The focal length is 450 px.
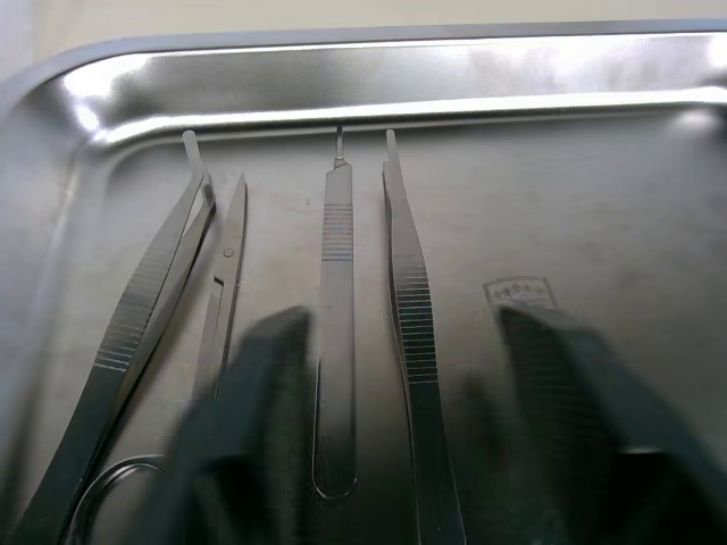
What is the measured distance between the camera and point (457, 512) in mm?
87

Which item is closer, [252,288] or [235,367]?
[235,367]

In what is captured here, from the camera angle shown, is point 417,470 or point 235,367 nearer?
point 235,367

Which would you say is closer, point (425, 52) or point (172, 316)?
point (172, 316)

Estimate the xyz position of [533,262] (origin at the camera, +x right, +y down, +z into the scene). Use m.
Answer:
(0.048, -0.002, 0.126)

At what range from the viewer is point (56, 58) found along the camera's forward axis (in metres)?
0.14

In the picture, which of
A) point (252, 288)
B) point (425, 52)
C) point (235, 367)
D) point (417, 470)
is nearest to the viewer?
point (235, 367)

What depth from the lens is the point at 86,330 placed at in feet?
0.35

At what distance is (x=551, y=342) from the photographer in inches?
3.06

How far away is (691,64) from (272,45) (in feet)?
0.51

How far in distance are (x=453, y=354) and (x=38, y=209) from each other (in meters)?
0.12

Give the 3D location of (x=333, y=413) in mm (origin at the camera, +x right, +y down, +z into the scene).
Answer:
(-7, 33, 100)

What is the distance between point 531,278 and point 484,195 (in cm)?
3.1

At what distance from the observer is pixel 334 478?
0.303ft

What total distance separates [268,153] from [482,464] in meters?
0.11

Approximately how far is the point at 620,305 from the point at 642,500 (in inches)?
2.79

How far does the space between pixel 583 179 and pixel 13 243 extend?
16.7 cm

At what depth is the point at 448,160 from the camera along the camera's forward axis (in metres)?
0.14

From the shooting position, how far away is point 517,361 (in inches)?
3.61

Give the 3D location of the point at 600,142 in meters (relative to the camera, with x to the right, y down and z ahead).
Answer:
(0.082, -0.044, 0.155)

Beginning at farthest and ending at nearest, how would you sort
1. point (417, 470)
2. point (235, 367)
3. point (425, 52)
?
point (425, 52)
point (417, 470)
point (235, 367)

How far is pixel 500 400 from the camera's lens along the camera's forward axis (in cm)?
10.1

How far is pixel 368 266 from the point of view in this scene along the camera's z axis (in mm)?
123
